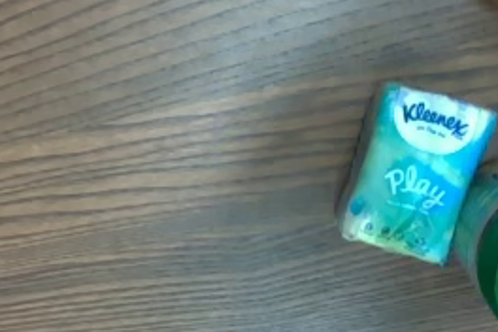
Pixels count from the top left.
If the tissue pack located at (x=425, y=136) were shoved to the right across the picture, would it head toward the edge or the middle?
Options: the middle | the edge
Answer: the edge
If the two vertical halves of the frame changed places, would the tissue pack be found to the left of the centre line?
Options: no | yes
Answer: yes
